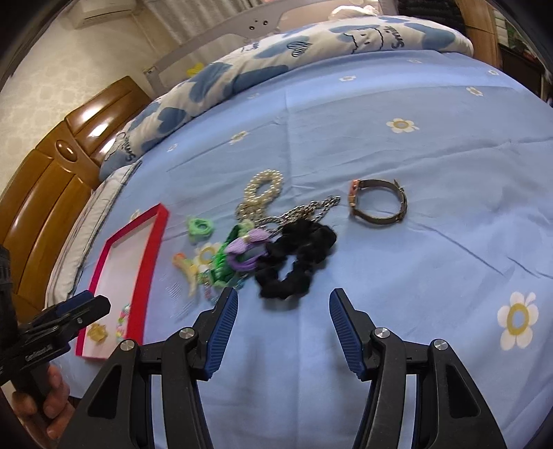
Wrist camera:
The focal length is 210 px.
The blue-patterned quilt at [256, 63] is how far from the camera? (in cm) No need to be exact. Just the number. 59
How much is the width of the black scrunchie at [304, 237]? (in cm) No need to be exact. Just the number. 5
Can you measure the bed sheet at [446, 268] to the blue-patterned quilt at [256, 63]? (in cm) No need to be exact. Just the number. 85
